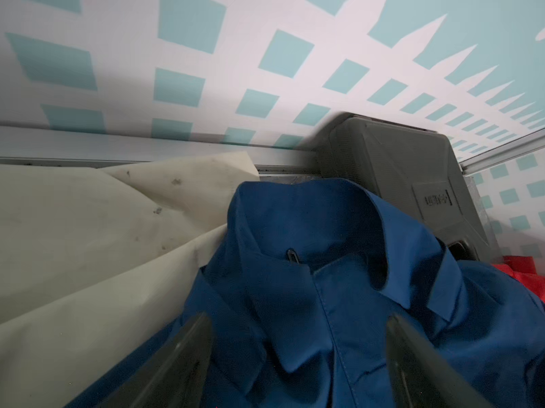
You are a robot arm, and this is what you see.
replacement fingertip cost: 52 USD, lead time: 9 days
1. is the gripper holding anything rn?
It doesn't look like it's holding anything; the fingers are apart, with blue fabric visible between them.
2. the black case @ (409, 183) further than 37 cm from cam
no
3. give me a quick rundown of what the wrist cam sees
A rumpled dark blue garment or cloth is in the middle, with cream-coloured sheet material to its left and a dark grey hard case behind it. A bit of red shows at the right edge, and the backdrop is a white surface with a teal square pattern. Two dark gripper fingers are blurred at the bottom.
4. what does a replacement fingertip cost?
A replacement fingertip costs 52 USD.
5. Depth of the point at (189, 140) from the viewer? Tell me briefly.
Roughly 22.6 cm from the viewpoint.
